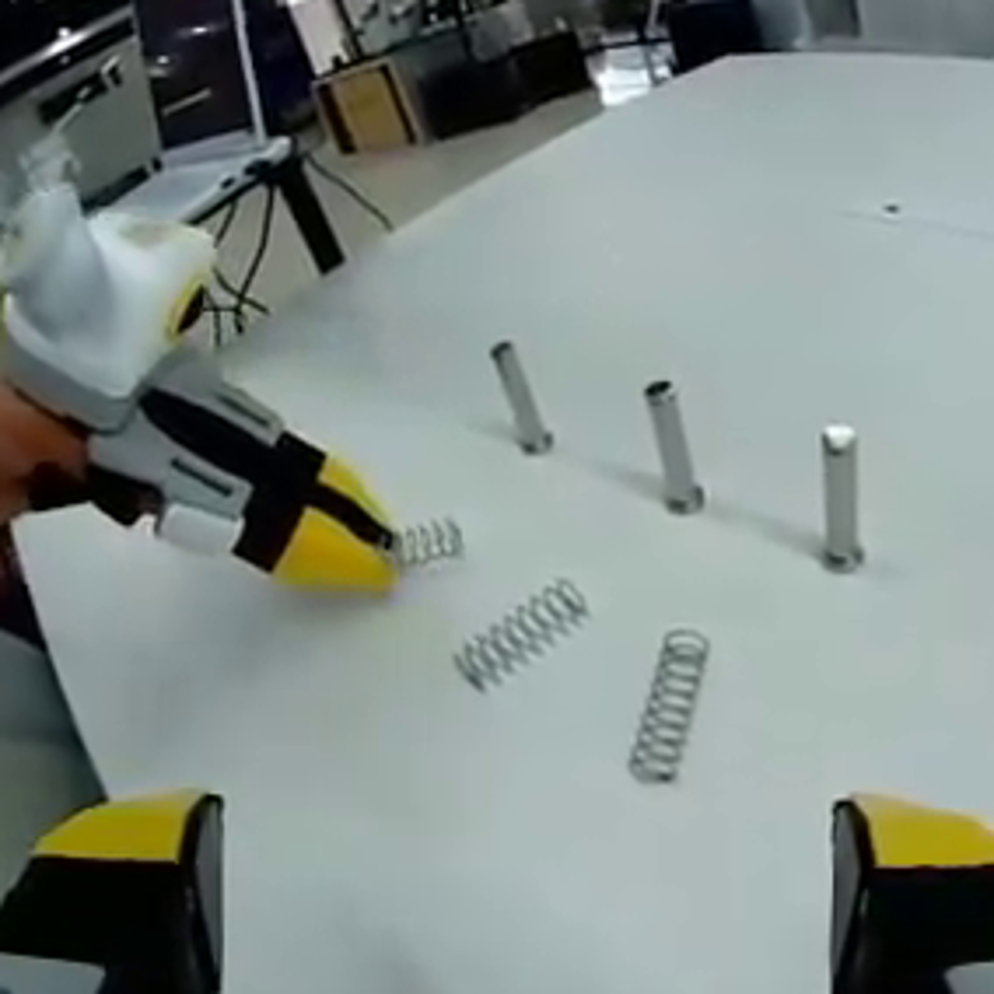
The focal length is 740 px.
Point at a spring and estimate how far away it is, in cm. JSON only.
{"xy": [558, 610], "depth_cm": 28.6}
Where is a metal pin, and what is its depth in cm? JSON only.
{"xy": [680, 491], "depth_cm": 30.1}
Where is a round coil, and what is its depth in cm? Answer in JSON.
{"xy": [439, 540], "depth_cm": 34.1}
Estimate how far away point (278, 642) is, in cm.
32.3
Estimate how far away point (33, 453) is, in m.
0.240
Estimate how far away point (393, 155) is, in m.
4.662
